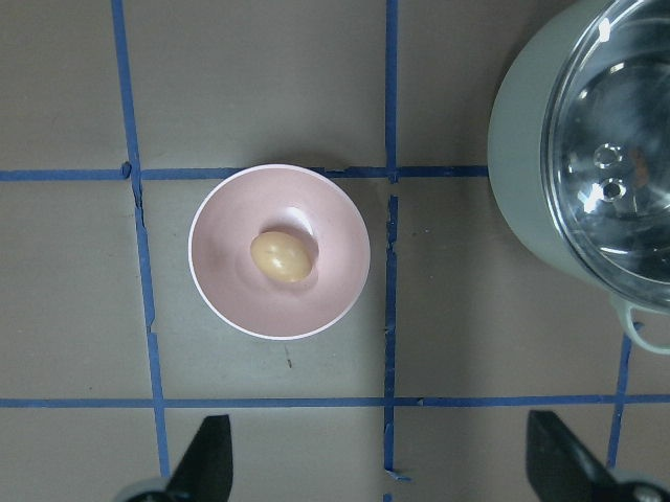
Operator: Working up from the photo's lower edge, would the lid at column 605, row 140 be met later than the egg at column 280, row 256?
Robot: yes
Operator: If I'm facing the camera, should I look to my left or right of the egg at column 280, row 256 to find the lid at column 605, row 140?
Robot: left
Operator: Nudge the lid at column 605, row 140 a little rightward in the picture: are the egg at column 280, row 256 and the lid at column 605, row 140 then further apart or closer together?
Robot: further apart
